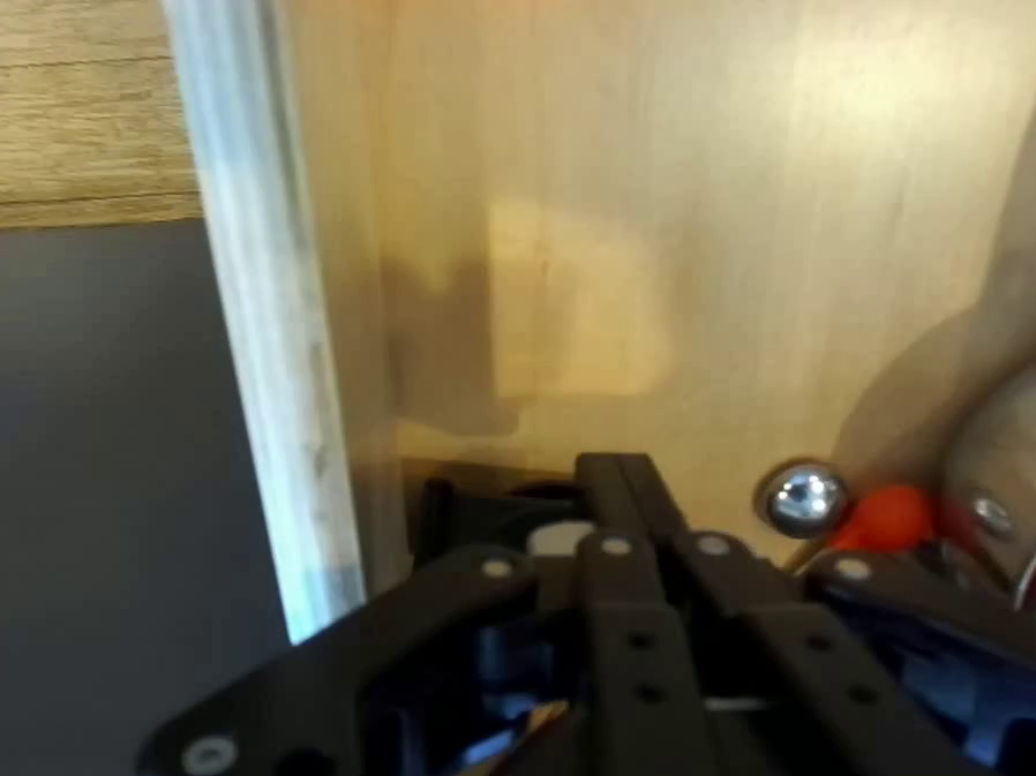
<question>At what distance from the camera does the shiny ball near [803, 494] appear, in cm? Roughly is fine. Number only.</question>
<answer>22</answer>
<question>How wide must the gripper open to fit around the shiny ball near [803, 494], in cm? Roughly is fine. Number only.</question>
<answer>2</answer>
